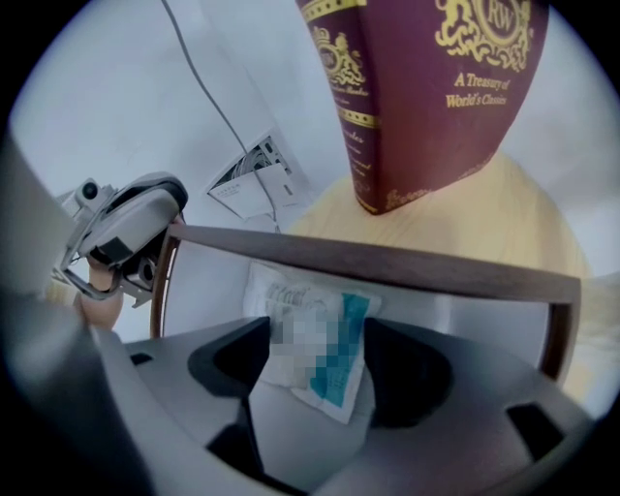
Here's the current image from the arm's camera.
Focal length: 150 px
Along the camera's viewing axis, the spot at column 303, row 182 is 24.2 inches out.
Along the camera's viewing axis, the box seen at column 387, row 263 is 1.3 inches out.
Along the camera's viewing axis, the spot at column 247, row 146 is 15.7 inches out.
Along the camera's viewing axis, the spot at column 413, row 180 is 3.6 inches out.
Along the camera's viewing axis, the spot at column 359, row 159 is 3.1 inches out.
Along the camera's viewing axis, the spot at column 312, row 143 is 17.9 inches out.
